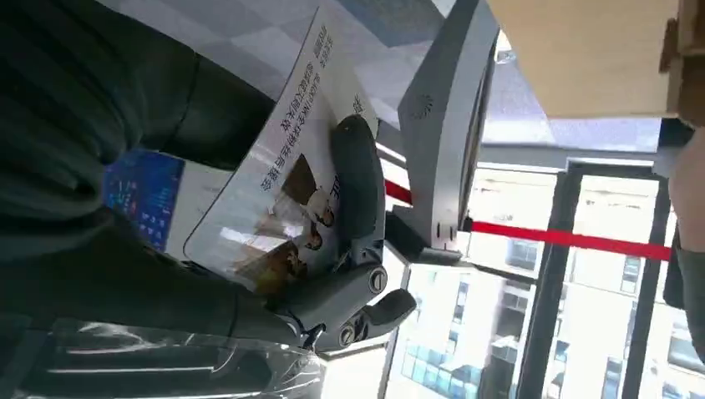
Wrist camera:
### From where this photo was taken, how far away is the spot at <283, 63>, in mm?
2575 millimetres.

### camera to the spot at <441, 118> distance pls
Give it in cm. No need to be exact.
119 centimetres.

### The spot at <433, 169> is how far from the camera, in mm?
1184 millimetres.

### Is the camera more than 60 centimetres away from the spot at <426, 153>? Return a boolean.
True

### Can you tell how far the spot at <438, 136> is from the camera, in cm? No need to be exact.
118 centimetres.

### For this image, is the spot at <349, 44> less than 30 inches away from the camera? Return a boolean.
False

